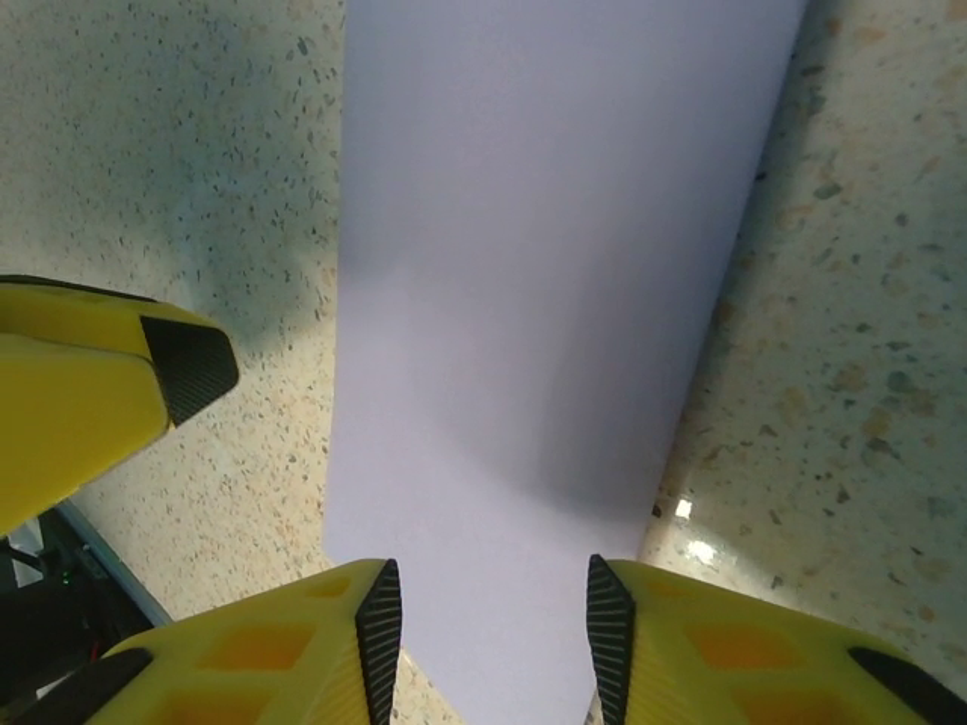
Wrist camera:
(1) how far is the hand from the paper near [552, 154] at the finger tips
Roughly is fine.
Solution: approximately 0.08 m
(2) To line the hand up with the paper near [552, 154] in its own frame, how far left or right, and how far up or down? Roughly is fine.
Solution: right by 0.01 m, then up by 0.06 m
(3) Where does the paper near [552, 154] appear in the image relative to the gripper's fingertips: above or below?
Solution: above
